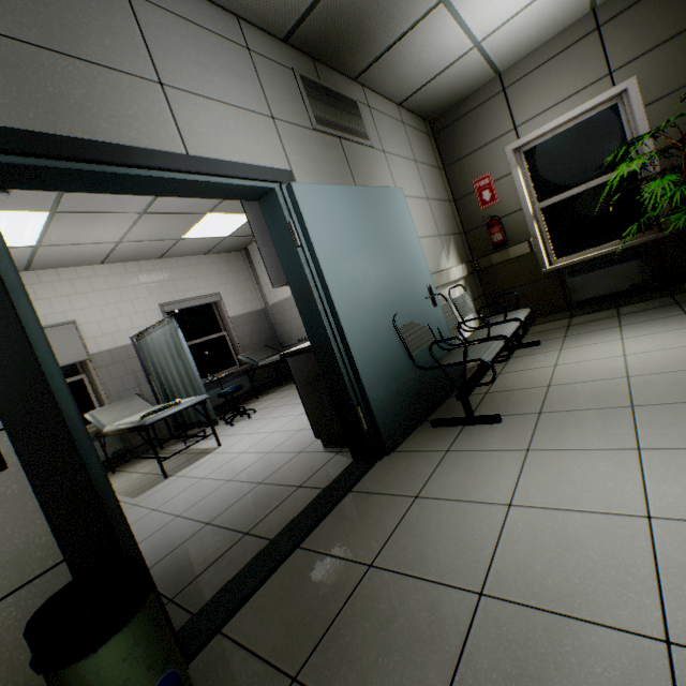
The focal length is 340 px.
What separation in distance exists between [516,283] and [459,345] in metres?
2.36

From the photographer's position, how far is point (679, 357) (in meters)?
2.46

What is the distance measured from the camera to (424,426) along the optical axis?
2.85 m

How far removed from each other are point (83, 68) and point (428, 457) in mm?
2790

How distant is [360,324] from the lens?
8.31 ft

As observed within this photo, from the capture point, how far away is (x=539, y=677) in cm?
94

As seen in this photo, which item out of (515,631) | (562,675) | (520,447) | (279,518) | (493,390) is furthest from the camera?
(493,390)

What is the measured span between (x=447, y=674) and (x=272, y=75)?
3.47 metres

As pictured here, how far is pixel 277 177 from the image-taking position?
2328 mm

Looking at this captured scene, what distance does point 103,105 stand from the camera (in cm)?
159

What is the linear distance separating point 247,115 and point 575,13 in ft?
13.1

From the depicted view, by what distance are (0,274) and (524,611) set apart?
210cm

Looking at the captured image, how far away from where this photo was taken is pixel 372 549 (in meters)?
1.65

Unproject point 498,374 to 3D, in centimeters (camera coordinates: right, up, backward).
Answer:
(157, -32, -344)

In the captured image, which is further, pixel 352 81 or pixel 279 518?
pixel 352 81

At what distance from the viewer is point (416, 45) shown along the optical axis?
3.31 metres

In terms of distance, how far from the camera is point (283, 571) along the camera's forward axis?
1716mm

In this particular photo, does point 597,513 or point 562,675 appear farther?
point 597,513

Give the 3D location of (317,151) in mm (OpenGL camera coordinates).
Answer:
(-205, 1558, -2793)

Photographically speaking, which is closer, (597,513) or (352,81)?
(597,513)

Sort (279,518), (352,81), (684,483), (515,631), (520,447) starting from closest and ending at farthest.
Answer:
(515,631), (684,483), (520,447), (279,518), (352,81)

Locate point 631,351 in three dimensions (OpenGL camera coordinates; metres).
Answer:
(2.41, -0.07, -2.86)

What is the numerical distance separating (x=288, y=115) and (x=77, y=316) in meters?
5.02
